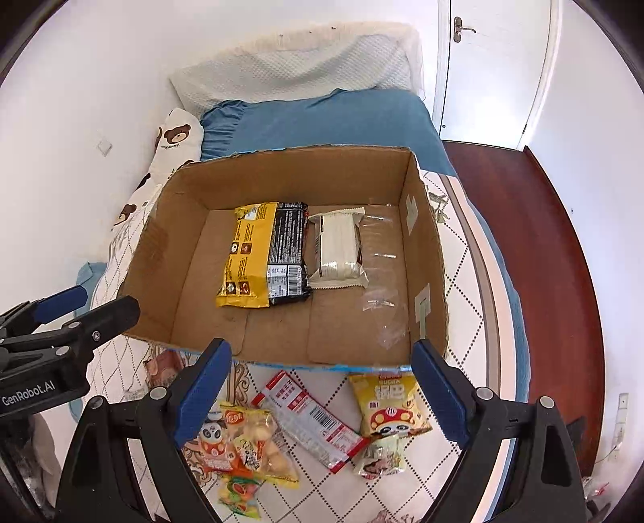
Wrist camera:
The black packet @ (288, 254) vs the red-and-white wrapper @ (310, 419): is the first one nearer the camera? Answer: No
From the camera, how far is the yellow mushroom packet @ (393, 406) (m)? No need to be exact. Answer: 0.22 meters
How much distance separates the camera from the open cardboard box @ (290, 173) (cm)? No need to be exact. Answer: 32 centimeters
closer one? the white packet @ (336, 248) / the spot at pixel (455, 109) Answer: The white packet @ (336, 248)
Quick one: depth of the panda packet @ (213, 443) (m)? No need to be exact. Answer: 0.25 meters
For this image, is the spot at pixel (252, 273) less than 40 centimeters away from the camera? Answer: Yes
